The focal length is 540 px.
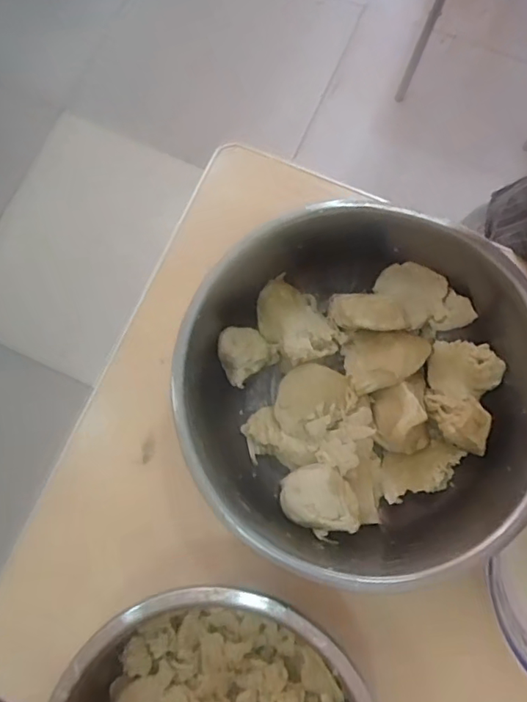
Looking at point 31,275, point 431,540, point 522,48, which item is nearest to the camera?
point 431,540

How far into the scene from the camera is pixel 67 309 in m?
1.261

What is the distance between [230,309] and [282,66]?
1140 mm

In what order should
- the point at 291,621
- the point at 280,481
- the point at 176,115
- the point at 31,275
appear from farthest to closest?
the point at 176,115, the point at 31,275, the point at 280,481, the point at 291,621

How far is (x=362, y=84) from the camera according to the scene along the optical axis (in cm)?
138.0

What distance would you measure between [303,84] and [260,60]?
13.4 centimetres

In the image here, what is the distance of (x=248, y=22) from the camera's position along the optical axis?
50.65 inches

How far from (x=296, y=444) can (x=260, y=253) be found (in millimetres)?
161

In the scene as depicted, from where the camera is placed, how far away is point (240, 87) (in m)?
1.379

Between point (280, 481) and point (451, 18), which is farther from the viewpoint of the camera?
point (451, 18)

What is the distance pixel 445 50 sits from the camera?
136.9 cm

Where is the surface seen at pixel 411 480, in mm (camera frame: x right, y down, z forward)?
(125, 108, 461)

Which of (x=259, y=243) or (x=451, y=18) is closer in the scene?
(x=259, y=243)

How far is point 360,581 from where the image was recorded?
0.380 m

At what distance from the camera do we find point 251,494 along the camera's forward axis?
448mm

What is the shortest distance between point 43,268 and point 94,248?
12.5 cm

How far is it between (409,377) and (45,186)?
3.333ft

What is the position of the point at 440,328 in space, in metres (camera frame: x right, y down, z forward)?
(0.157, -0.020, 0.478)

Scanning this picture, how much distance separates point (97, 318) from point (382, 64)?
3.242 feet

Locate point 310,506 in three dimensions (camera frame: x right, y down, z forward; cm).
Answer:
(3.7, 12.3, 43.7)

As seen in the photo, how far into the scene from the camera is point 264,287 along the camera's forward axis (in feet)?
1.578

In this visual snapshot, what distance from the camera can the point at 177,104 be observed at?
1.378 meters

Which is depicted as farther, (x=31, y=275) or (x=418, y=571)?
(x=31, y=275)
